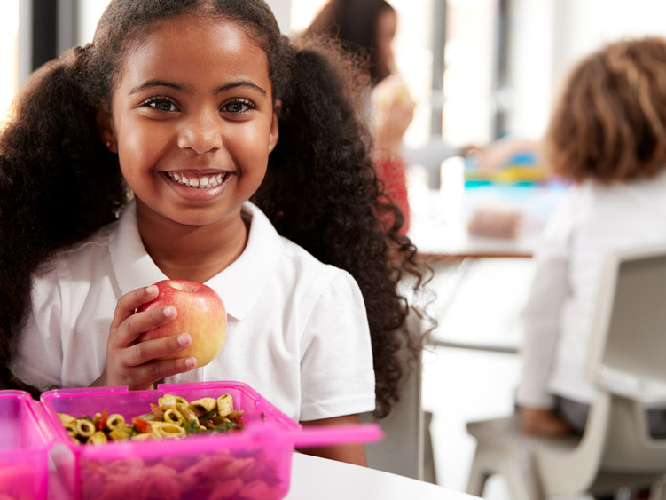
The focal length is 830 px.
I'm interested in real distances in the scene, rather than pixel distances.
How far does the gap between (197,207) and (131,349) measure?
18 centimetres

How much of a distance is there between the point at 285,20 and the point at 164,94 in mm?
236

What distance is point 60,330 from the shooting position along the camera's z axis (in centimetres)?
95

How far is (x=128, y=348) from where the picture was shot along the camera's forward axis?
31.9 inches

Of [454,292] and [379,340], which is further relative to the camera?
[454,292]

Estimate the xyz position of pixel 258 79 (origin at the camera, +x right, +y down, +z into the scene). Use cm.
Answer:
(-8, -18, 90)

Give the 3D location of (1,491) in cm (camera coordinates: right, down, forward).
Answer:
(-24, 18, 61)

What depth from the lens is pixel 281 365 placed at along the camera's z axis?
0.96 metres

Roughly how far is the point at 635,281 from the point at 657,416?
1.09 feet

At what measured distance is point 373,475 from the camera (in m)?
0.77

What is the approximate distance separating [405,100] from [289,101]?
1.02 m

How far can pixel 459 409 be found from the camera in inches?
118

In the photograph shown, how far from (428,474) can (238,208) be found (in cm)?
59

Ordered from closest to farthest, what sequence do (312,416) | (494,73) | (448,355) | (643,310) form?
(312,416)
(643,310)
(448,355)
(494,73)

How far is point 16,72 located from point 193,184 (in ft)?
3.91

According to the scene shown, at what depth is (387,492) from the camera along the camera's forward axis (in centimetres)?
73

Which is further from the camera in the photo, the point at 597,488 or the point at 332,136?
the point at 597,488

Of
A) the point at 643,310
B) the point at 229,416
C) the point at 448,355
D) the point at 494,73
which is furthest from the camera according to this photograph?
the point at 494,73

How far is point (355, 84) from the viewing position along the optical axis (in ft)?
3.78

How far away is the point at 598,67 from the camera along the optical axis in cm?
173

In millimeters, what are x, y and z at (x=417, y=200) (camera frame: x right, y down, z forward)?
(141, -83, 1386)

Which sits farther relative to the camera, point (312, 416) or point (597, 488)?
point (597, 488)

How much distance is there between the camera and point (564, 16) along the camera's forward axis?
6.47 meters
